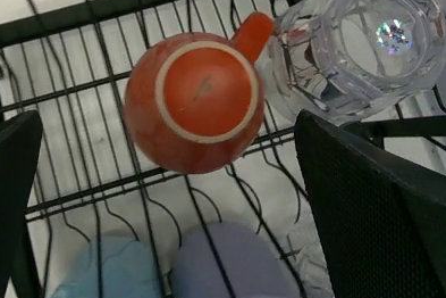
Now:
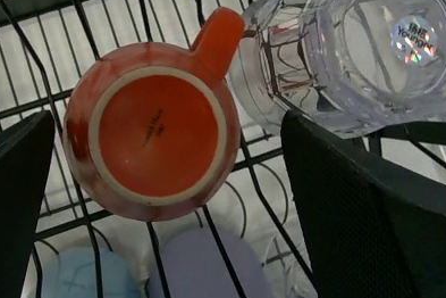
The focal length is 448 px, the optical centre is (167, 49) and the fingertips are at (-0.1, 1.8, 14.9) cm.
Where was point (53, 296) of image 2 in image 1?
[84, 283]
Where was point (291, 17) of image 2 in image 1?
[303, 23]
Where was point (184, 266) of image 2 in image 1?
[204, 257]
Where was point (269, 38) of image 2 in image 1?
[287, 40]
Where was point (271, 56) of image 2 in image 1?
[289, 55]
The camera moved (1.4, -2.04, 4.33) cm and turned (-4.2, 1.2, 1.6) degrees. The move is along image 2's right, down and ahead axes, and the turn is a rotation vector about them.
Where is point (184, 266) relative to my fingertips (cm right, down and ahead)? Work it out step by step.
Same point in image 1: (204, 257)
Lens distortion: small
Corrected for the turn = (204, 257) rotated by (4.2, -1.2, -1.6) degrees = (199, 217)
Shift in y = 217 − 266 = -49 px
Pixels from centre = 217 − 49 = 168 px
Depth = (focal length × move down − pixels from centre × move ahead) / shift = (448 × (-2.04) − 168 × 4.33) / (-49) = (-913.92 − 727.44) / (-49) = -1641.36 / (-49) = 33.5 cm
Right of the camera ≈ 1.2 cm
Down from the camera ≈ 16.4 cm
From the fingertips = (right, down, depth) − fingertips = (1.2, 16.4, 33.5) − (-0.1, 1.8, 14.9) = (1.3, 14.6, 18.6) cm
Between the fingers? no
